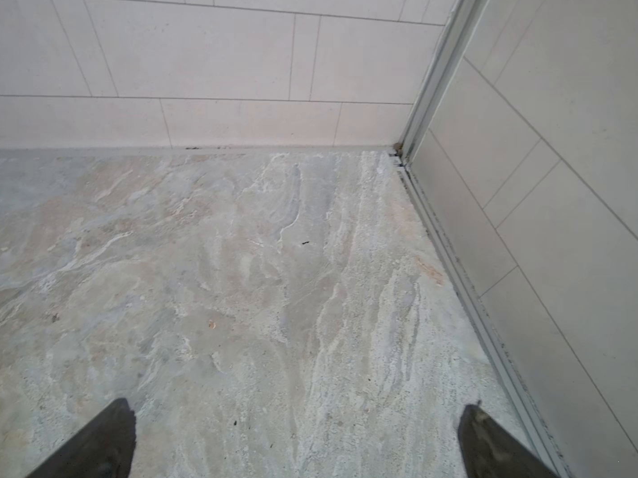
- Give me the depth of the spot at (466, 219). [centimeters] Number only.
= 49.9
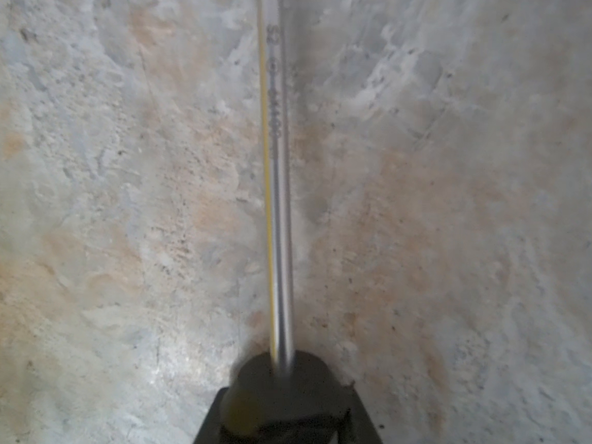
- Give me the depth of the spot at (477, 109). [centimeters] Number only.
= 8.0
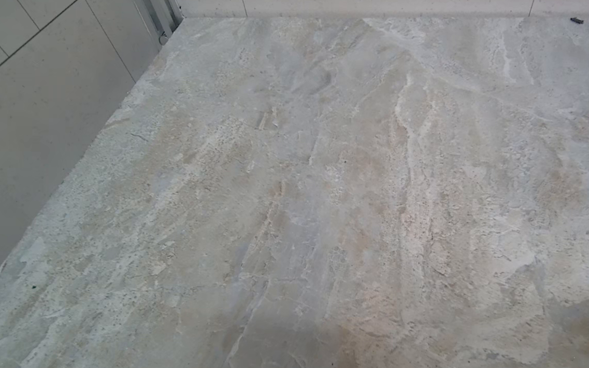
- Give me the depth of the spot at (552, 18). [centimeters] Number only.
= 30.0
